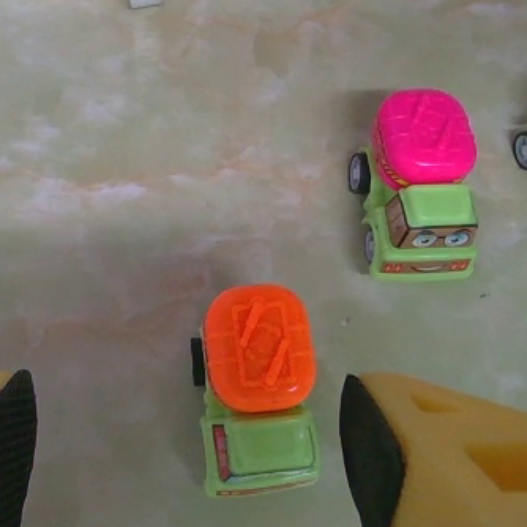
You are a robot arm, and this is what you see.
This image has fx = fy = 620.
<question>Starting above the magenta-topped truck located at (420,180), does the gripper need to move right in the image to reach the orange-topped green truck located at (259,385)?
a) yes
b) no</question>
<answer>b</answer>
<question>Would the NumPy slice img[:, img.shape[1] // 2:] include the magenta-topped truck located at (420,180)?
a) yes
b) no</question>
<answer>a</answer>
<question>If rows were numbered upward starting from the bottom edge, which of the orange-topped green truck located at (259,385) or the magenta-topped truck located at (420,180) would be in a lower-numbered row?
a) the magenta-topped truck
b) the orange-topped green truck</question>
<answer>b</answer>
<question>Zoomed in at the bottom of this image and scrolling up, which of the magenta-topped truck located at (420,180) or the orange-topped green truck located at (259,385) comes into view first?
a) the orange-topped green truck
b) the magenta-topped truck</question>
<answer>a</answer>
